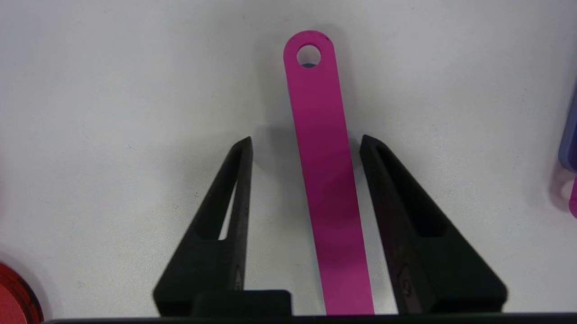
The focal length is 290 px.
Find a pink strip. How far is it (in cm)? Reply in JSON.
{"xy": [313, 82], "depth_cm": 10.6}
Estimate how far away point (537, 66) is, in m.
0.115
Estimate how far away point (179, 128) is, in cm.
12.7
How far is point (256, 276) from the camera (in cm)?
13.1
